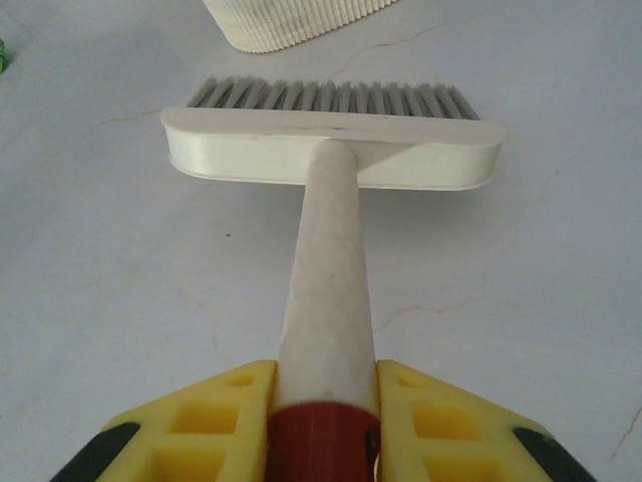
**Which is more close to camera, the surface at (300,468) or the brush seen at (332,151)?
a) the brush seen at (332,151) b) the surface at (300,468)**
b)

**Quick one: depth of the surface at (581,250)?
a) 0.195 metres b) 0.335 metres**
a)

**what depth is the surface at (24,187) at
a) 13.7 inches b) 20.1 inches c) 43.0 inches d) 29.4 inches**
a)

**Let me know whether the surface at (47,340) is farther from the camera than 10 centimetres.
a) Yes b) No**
a)

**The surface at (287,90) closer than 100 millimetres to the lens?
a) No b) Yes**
a)

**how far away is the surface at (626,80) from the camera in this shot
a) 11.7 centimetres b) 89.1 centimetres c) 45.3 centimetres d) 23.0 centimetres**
d)

